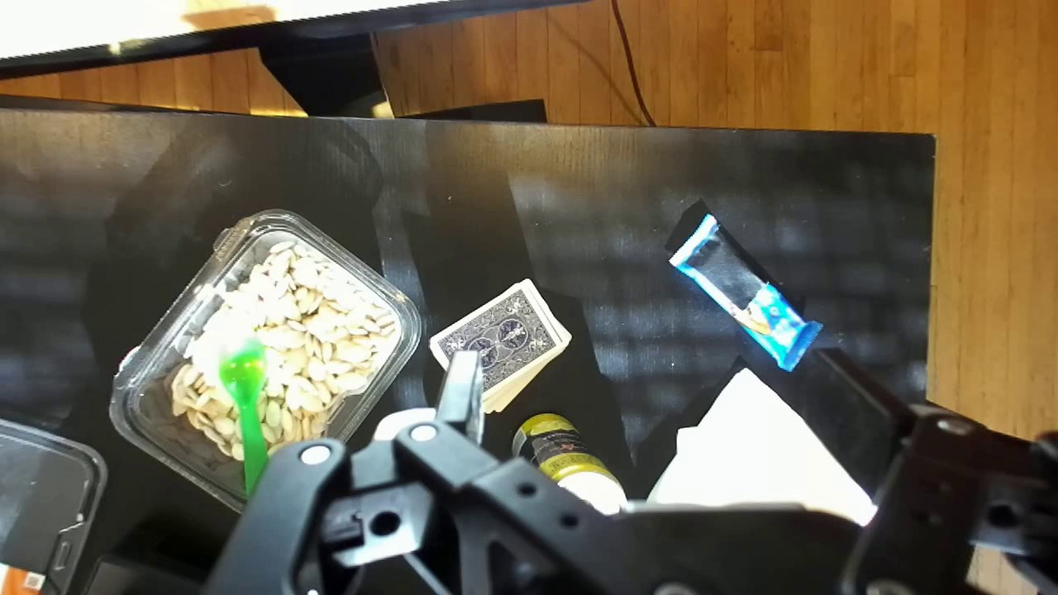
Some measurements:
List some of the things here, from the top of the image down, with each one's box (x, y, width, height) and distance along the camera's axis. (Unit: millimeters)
clear plastic container: [110, 210, 312, 301], 404 mm
blue snack bar: [670, 214, 152, 158], 508 mm
deck of playing cards: [430, 279, 141, 133], 485 mm
green plastic spoon: [218, 338, 50, 159], 412 mm
white paper napkin: [648, 369, 227, 156], 523 mm
pumpkin seed: [336, 372, 31, 20], 428 mm
yellow bottle: [512, 413, 115, 101], 420 mm
clear plastic container: [0, 419, 107, 176], 452 mm

